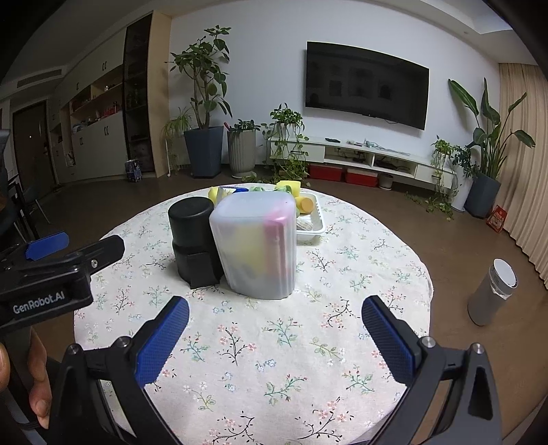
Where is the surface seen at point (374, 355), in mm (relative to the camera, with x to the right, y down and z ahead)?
(124, 146, 209)

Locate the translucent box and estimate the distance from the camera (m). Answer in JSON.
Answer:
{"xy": [254, 239], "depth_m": 0.241}

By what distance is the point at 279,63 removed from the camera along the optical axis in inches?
63.76

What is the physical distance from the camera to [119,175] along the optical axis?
2308 millimetres

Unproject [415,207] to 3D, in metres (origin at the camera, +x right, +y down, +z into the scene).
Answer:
(1.367, -0.295, 1.689)

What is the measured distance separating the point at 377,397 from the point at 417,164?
2.180 metres

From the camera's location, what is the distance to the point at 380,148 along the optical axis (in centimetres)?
180.0

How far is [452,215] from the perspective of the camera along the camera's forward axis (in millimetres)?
1611

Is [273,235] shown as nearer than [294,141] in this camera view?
Yes

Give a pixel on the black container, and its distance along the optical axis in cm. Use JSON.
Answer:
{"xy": [191, 233], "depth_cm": 26.7}

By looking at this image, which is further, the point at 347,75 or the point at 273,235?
the point at 347,75

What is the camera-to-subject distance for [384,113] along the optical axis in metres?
1.670

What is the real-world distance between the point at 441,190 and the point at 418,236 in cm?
107.0

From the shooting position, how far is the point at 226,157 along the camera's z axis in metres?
2.279

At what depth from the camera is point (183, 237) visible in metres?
0.270

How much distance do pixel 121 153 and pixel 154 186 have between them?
3.081 feet

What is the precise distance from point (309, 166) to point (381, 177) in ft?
2.546

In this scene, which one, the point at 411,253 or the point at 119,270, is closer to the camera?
the point at 119,270

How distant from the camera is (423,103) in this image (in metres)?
1.455

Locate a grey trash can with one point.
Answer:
(492, 295)
